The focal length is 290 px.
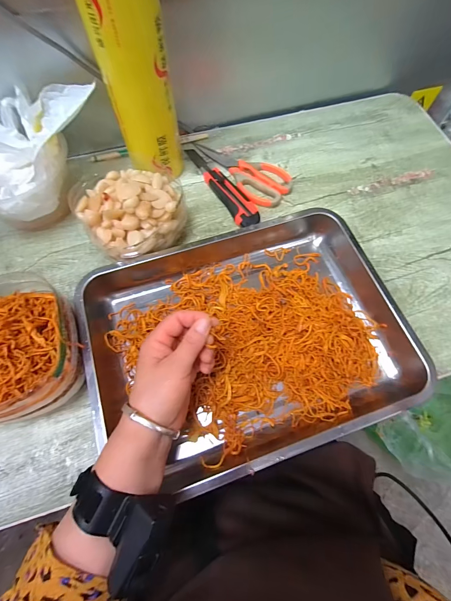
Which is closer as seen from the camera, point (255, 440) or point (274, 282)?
point (255, 440)

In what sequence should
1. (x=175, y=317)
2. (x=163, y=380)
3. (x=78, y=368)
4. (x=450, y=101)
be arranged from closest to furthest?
(x=163, y=380) < (x=175, y=317) < (x=78, y=368) < (x=450, y=101)

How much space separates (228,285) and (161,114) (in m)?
0.259

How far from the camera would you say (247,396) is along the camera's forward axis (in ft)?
1.180

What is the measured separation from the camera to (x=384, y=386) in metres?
0.376

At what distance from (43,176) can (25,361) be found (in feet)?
0.826

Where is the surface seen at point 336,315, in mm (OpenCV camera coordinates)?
(146, 19, 383)

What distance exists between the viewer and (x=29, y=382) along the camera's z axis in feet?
1.025

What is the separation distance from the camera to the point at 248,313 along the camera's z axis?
0.405 m

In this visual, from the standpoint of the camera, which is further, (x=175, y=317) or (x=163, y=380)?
(x=175, y=317)

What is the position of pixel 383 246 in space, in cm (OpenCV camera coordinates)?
(25.6, -8.7, 46.8)

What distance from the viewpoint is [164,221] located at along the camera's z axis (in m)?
0.402

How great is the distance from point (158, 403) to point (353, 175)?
50.9 centimetres

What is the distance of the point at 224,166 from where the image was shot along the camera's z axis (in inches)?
20.75

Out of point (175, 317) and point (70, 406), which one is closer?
point (175, 317)

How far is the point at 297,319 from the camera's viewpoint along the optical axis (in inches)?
14.91

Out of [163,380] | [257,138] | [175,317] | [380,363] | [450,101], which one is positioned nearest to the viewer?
[163,380]

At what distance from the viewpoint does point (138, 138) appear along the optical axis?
1.418ft

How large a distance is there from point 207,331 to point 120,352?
0.525 feet

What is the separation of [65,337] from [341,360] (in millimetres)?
323

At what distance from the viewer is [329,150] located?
550 millimetres

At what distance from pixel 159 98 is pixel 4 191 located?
246mm

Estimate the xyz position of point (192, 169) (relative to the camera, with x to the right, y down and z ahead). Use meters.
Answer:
(-0.059, -0.237, 0.525)
